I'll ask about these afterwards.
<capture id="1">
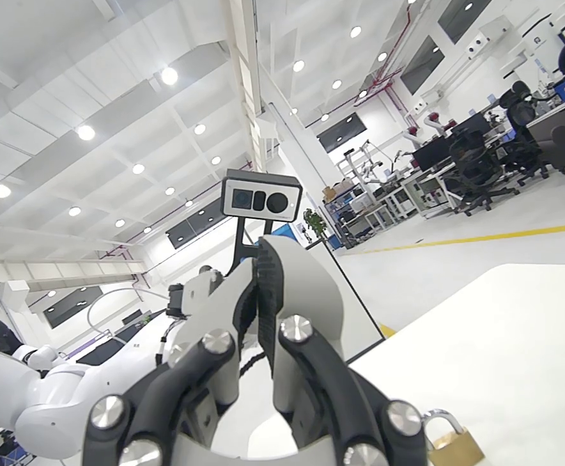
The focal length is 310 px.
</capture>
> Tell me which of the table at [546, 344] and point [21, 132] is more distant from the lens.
Point [21, 132]
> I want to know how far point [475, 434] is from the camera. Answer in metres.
0.30 m
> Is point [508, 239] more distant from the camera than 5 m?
No
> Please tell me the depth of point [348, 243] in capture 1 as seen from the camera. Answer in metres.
6.30 m
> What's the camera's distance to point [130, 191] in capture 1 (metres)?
5.41 m
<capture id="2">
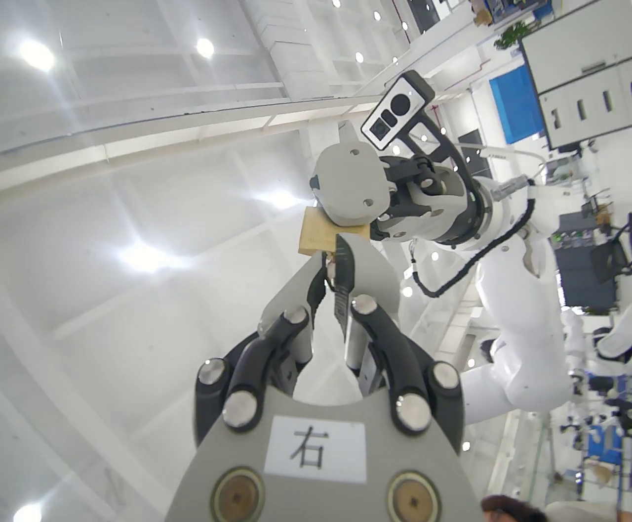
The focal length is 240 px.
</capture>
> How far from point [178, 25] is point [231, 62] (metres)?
1.02 m
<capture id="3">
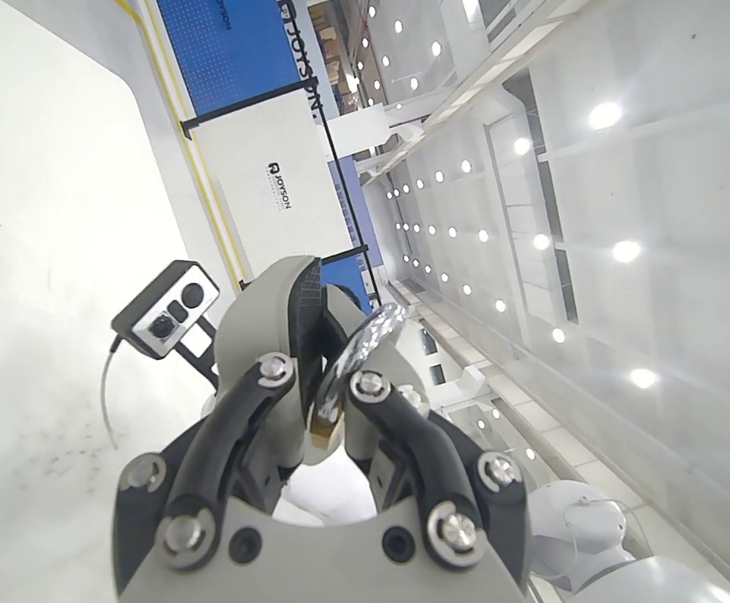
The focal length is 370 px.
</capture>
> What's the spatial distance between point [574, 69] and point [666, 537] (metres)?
5.03 m
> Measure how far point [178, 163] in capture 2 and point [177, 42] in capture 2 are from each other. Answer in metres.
2.25 m
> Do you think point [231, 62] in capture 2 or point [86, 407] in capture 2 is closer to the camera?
Point [86, 407] in capture 2
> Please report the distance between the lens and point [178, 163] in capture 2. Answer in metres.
3.57 m
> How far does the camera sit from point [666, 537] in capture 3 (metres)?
4.01 m
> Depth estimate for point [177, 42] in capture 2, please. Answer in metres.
3.76 m
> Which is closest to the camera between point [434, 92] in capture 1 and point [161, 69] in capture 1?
Point [161, 69] in capture 1
